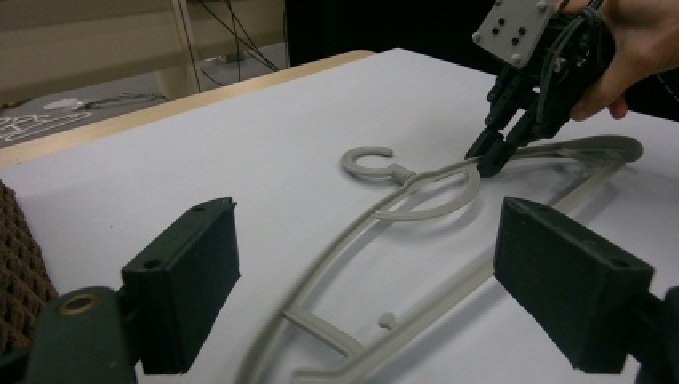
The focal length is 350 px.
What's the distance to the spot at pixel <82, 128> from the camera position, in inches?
17.7 inches

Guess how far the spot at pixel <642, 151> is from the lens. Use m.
0.340 meters

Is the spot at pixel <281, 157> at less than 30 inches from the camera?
yes

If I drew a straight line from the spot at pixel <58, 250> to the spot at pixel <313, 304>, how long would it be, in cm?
19.5 centimeters

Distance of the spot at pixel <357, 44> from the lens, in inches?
54.4 inches

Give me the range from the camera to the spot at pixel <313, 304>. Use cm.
22.2 centimeters

